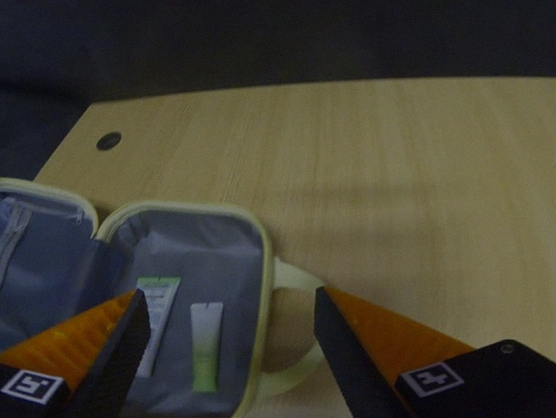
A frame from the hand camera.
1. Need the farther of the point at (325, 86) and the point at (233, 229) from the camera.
It's the point at (325, 86).
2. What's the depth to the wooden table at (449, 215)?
41.3 centimeters or so.
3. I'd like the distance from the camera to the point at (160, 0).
The depth is 41.5 centimeters.
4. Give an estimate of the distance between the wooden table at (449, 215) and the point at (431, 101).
roughly 24.0 centimeters
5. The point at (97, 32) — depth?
It's about 47.1 centimeters away.
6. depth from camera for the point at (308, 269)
It's roughly 41.0 centimeters from the lens.
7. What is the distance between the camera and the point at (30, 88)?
The depth is 57.8 centimeters.
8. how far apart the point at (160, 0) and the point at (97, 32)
Somewhere around 14.7 centimeters.
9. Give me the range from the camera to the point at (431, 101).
Estimated at 53.0 centimeters.
